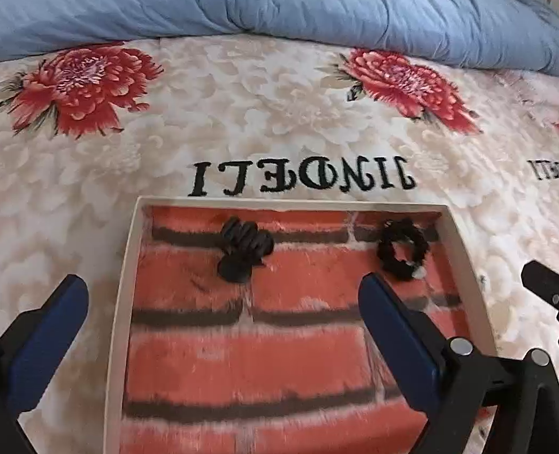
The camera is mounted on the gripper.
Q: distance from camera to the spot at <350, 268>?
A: The camera depth at the spot at <350, 268> is 31.1 centimeters.
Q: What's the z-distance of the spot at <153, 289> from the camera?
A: The spot at <153, 289> lies at roughly 26.2 centimeters from the camera.
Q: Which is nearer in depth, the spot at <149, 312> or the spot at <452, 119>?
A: In the depth comparison of the spot at <149, 312> and the spot at <452, 119>, the closer one is the spot at <149, 312>.
